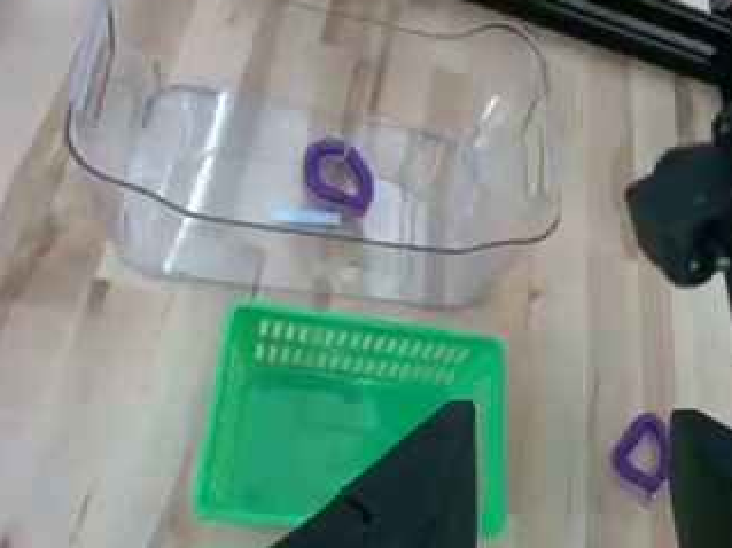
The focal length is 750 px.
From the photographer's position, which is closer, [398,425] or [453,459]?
[453,459]

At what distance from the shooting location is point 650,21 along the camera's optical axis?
0.660 m

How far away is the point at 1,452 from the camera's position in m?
0.407

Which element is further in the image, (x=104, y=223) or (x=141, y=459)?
(x=104, y=223)

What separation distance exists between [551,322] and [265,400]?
7.78 inches

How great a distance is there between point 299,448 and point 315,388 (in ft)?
0.121

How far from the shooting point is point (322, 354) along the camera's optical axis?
1.434 ft

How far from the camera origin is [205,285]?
0.469 m

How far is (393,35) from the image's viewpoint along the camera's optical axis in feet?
1.963

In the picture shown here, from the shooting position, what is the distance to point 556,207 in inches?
21.61

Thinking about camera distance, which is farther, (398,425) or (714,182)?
(398,425)

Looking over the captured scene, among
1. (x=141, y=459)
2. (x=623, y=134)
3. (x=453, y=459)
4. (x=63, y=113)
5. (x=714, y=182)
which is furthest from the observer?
(x=623, y=134)

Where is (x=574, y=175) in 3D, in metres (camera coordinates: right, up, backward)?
(0.164, 0.078, -0.569)

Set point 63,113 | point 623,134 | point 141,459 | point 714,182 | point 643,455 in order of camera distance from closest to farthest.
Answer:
1. point 714,182
2. point 141,459
3. point 643,455
4. point 63,113
5. point 623,134

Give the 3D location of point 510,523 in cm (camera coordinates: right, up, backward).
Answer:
(8.6, -14.9, -42.9)

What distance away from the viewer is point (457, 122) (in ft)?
1.868

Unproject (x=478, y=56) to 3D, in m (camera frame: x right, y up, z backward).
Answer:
(0.093, 0.178, -0.608)

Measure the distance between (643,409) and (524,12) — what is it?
355 mm

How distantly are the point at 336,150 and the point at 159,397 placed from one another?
20.4 cm

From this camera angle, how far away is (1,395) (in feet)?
1.378

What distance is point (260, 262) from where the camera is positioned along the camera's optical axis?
0.483 meters

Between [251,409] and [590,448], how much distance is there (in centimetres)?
21.2

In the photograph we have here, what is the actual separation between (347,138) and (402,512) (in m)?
0.486
